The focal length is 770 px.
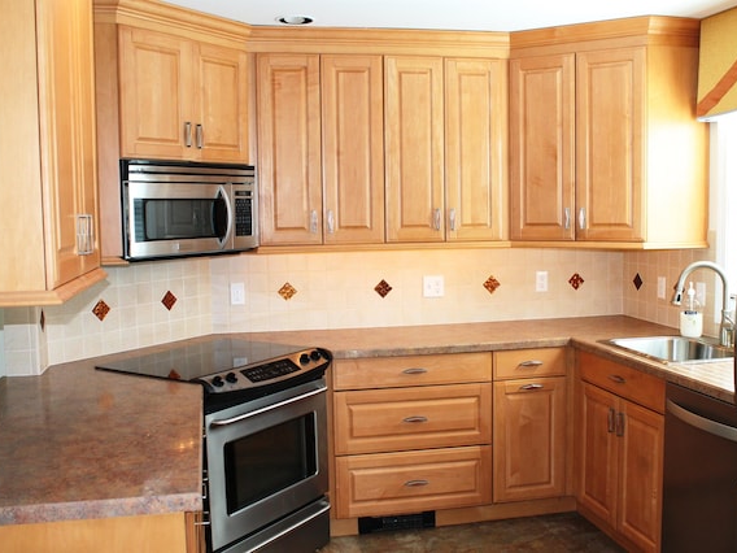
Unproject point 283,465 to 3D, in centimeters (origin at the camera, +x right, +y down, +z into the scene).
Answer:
(-35, 77, 316)

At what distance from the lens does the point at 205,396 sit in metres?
2.79

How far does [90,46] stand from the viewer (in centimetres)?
261

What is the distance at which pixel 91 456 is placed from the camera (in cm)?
202

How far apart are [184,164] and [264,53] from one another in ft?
2.29

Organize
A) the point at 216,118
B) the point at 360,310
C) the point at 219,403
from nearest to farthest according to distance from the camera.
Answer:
the point at 219,403, the point at 216,118, the point at 360,310

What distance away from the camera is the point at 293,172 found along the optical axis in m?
3.57

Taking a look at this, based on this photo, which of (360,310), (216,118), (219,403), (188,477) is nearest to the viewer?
(188,477)

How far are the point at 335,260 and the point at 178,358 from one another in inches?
40.6

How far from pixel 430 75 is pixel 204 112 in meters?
1.08

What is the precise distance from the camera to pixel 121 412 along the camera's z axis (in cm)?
247

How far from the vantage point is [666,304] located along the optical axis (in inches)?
152

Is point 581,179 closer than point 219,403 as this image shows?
No

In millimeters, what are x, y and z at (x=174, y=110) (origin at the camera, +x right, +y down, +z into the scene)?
(-809, -690, 3215)

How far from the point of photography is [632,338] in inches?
139

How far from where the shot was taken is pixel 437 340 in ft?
11.8

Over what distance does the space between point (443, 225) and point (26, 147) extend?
2254 mm

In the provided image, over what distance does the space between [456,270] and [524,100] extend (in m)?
0.96

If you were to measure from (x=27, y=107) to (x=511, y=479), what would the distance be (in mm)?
2732

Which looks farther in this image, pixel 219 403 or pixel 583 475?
pixel 583 475

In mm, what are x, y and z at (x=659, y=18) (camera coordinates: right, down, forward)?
(1284, -1135, 3372)

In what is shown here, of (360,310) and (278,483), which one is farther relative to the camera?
(360,310)

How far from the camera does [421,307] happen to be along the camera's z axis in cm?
408
